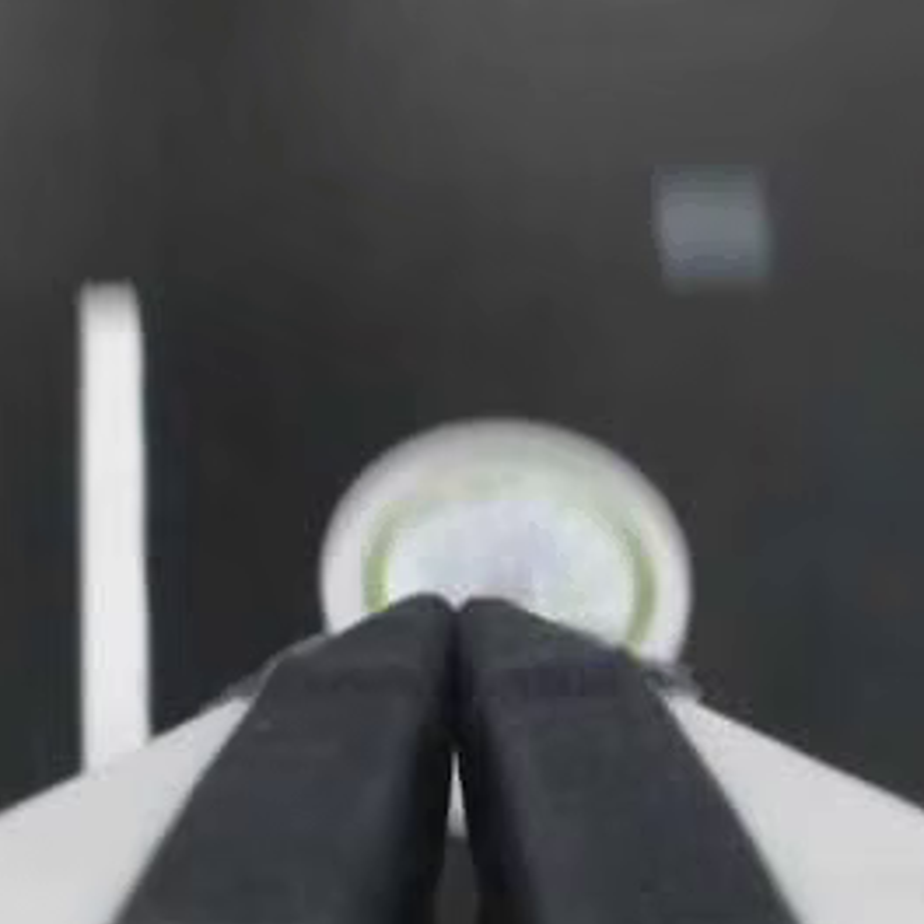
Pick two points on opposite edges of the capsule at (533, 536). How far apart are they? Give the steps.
Real size ≈ 5.5 cm
Edges: (335, 514), (686, 554)
Apparent size = √((686 - 335)² + (554 - 514)²) = 353 px
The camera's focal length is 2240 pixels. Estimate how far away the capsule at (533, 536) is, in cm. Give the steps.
Distance from the camera = focal length × real size / apparent size = 2240 × 5.5 / 353 = 34.9 cm
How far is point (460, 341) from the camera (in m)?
0.374
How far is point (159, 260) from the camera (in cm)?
38.3
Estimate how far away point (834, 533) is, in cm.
35.4
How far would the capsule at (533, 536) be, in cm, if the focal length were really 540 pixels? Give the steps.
Distance from the camera = focal length × real size / apparent size = 540 × 5.5 / 353 = 8.4 cm
